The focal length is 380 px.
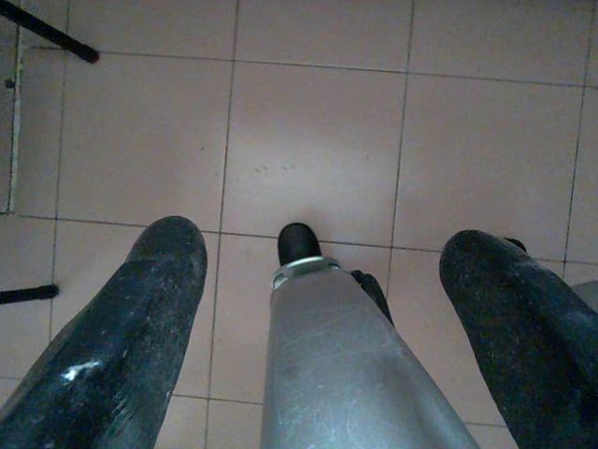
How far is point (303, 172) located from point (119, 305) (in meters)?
0.591

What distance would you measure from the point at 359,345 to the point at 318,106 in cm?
53.8

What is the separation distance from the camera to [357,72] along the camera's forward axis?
0.632 m

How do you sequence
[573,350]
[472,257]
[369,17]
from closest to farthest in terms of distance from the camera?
[573,350] < [472,257] < [369,17]

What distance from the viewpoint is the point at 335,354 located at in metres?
0.155

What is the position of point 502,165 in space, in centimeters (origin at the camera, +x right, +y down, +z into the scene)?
(33.7, -9.8, 63.5)

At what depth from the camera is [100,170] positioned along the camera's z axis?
650 millimetres

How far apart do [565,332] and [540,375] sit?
1.0 centimetres

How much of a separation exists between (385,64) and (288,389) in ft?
1.983

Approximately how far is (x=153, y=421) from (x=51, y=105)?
0.744 m

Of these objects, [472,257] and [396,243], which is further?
[396,243]

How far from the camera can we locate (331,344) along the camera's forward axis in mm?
163

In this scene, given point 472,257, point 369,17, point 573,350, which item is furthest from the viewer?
point 369,17

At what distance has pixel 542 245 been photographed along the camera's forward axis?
2.103 ft

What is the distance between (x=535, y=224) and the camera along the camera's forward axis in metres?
0.639

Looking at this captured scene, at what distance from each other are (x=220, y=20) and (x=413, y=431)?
0.677 meters

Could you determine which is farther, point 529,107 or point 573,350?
point 529,107

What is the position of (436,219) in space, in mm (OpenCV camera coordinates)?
(229, -7, 643)

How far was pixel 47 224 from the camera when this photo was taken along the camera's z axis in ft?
2.161

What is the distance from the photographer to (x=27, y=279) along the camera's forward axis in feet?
2.182

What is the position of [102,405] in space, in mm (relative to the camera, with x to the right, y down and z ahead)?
(-29, 26, 54)

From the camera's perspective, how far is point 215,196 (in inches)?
25.64
